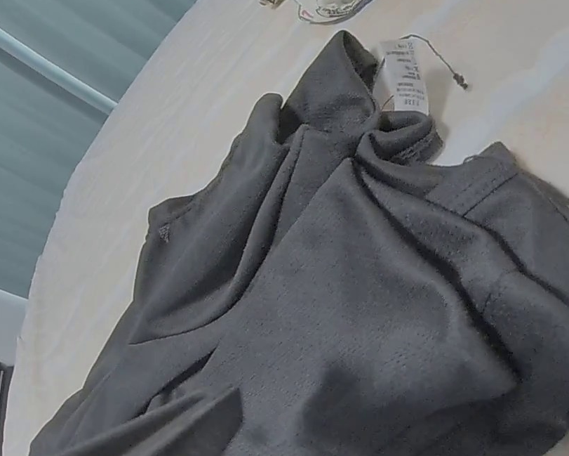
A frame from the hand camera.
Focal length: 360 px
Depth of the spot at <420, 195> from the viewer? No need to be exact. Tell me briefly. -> In this image, the depth of the spot at <420, 195> is roughly 11 cm.
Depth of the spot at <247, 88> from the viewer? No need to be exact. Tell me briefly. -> In this image, the depth of the spot at <247, 88> is roughly 30 cm.
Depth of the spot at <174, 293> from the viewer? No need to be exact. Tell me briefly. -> In this image, the depth of the spot at <174, 293> is roughly 19 cm.
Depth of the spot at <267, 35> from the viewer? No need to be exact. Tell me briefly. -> In this image, the depth of the spot at <267, 35> is roughly 33 cm.
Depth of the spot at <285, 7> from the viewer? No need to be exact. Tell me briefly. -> In this image, the depth of the spot at <285, 7> is roughly 34 cm.
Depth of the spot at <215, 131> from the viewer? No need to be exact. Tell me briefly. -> In this image, the depth of the spot at <215, 131> is roughly 31 cm.
